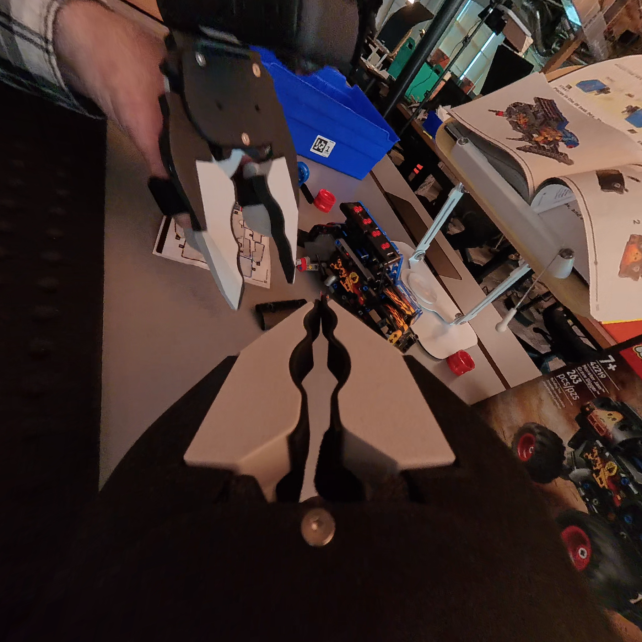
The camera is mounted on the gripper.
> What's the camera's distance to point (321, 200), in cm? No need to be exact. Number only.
45
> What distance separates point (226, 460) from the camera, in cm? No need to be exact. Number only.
6
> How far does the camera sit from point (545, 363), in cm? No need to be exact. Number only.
207
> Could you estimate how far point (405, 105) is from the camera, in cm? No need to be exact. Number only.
226
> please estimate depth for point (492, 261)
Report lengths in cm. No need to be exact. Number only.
194
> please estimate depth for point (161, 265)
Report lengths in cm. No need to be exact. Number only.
24
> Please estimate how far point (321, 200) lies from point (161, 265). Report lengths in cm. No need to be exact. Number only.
28
